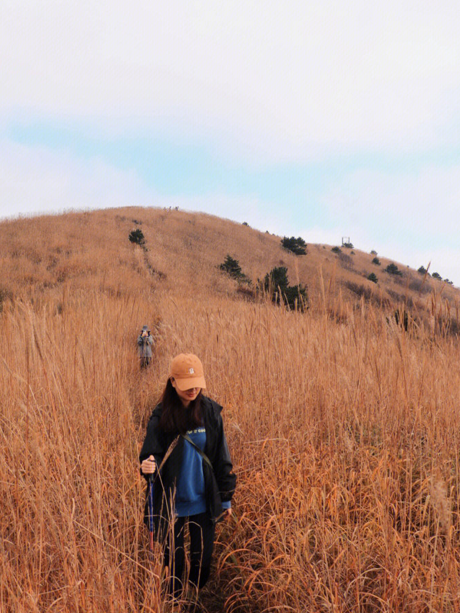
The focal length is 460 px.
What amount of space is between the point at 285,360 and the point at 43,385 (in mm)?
2083

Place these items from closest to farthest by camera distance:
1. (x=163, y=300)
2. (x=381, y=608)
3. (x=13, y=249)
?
1. (x=381, y=608)
2. (x=163, y=300)
3. (x=13, y=249)

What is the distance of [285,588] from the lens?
2.20 m

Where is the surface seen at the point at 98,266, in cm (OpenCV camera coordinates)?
(-556, -168, 1906)

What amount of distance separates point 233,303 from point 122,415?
390 inches

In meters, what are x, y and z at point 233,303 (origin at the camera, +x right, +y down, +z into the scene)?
(0.06, -0.08, 12.81)

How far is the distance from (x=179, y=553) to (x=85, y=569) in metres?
0.88

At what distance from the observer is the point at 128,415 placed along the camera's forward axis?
358cm

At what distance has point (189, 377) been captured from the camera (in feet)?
7.50

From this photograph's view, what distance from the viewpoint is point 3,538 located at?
7.05ft

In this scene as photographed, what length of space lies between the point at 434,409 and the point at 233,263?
2307cm

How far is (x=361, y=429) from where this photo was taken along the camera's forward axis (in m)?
3.32

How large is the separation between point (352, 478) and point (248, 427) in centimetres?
94

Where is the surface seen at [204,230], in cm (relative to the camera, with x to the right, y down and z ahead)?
(-223, -634, 3824)

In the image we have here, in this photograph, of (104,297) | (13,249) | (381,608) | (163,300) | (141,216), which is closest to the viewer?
(381,608)

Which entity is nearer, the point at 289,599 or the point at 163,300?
the point at 289,599

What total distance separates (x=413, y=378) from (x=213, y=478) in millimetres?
2167

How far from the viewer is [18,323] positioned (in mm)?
4744

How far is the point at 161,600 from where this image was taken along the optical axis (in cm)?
210

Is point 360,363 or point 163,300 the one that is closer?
point 360,363

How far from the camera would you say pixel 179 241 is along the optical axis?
3260 centimetres

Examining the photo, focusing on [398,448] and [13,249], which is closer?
[398,448]

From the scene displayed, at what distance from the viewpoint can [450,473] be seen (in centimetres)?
306
